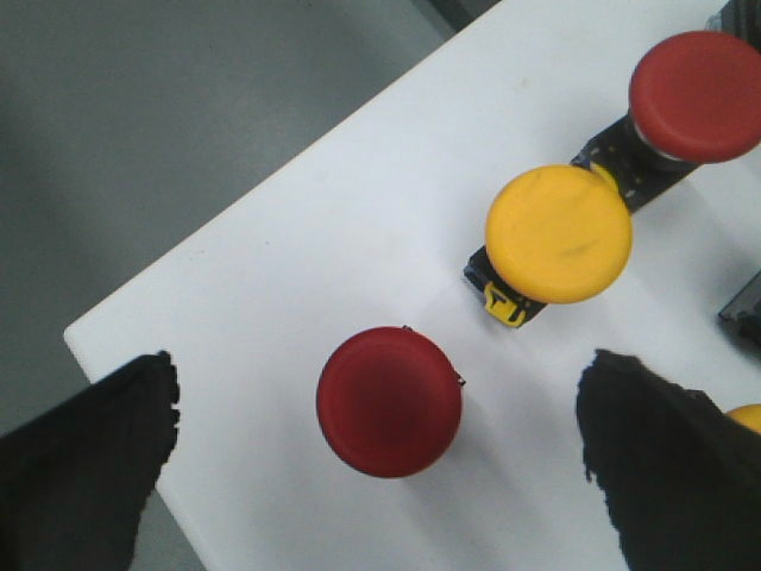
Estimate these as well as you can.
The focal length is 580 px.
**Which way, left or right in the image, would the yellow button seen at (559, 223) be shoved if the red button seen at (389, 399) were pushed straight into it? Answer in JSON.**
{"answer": "right"}

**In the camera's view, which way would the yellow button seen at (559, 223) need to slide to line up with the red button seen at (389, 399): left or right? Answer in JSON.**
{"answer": "left"}

